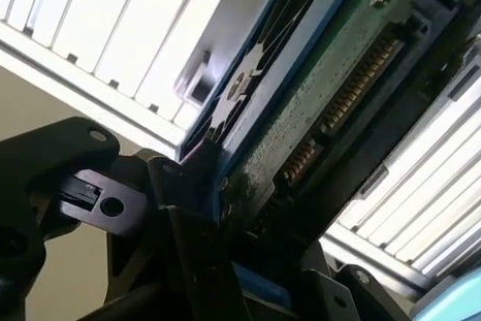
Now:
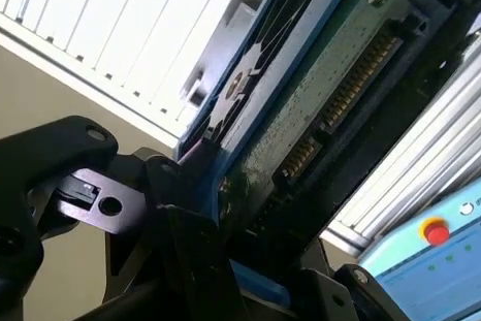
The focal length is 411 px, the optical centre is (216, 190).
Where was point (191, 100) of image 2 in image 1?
[193, 95]
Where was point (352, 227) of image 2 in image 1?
[409, 263]
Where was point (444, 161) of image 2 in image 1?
out of view
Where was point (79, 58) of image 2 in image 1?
[30, 35]
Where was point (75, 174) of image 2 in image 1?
moved
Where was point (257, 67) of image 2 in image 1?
moved
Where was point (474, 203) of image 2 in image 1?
out of view
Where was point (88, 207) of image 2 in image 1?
moved
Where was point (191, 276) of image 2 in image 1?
on the gripper
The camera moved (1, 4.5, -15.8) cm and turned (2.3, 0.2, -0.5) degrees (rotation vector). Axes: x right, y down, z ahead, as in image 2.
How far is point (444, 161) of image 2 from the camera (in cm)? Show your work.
Match in image 1: out of view, so can't triangulate
Estimated depth ≈ 53.5 cm
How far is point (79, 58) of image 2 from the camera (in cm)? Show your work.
Match in image 1: (30, 35)
Lens distortion: small
Without the rotation = (30, 35) rotated by (-2.3, -0.2, 0.5) degrees = (32, 52)
Shift in x = 32 - 79 = -47 px
Pixels from centre = 32 - 216 = -184 px
Depth = (focal length * move right - pixels from centre * move ahead) / shift = (411 * 1 - (-184) * (-15.8)) / (-47) = (411 - 2907.2) / (-47) = -2496.2 / (-47) = 53.1 cm
